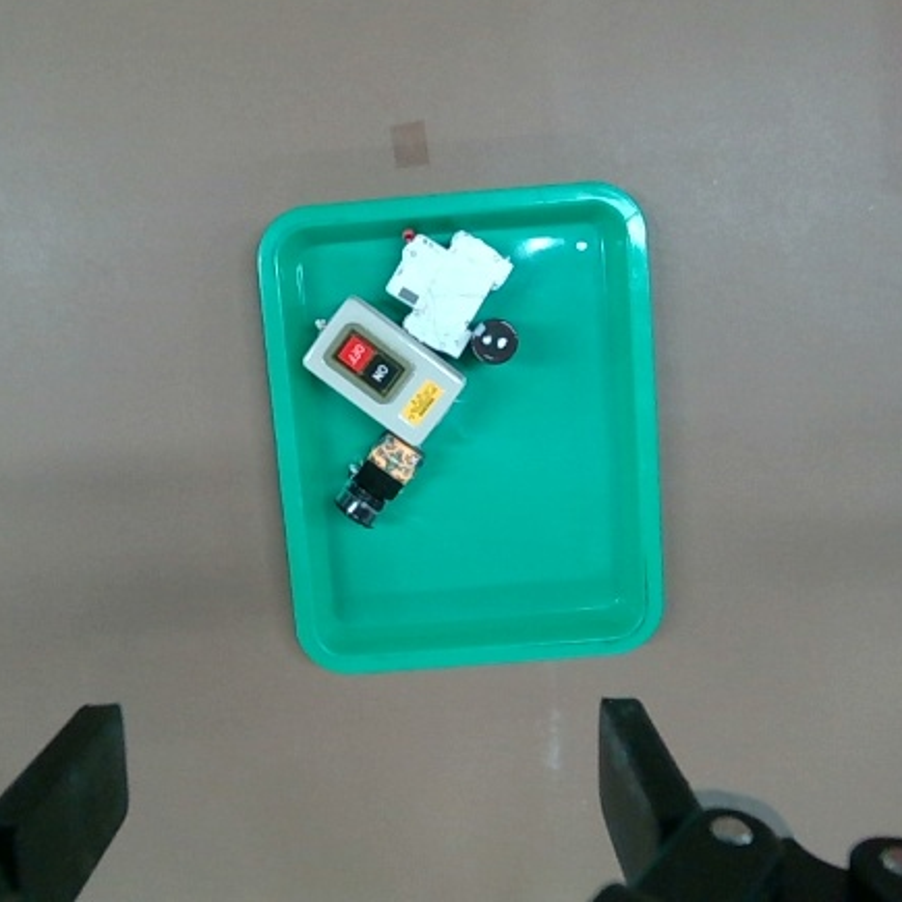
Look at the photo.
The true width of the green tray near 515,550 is 26.1 cm.
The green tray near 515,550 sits 59.6 cm from the camera.
